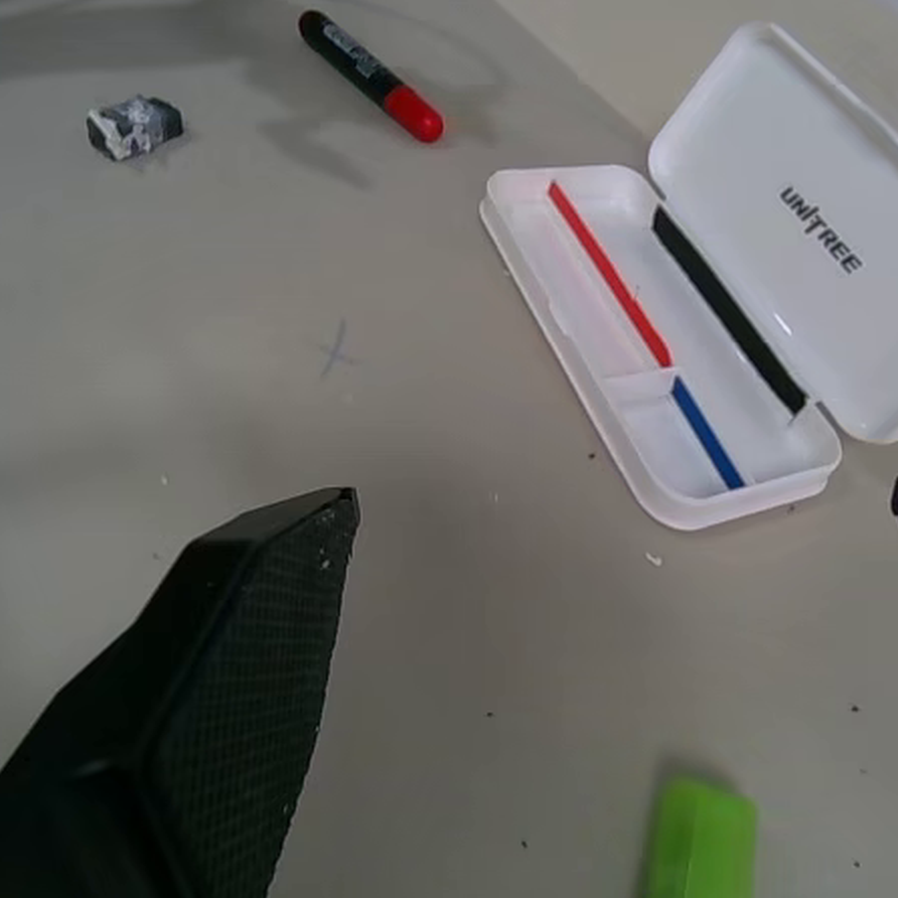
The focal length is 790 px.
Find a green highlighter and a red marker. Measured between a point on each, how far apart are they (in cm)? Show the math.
Green highlighter: at (705, 826), depth ≈ 20.5 cm
Red marker: at (329, 41), depth ≈ 42.3 cm
Offset in the image plane ≈ 35.4 cm
Depth offset = 42.3 − 20.5 = 21.8 cm
Total distance = √(offset in the image plane² + depth offset²) = √(35.4² + 21.8²) = 41.6 cm
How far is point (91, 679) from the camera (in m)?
0.061
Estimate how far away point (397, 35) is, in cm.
46.7
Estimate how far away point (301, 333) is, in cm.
29.4
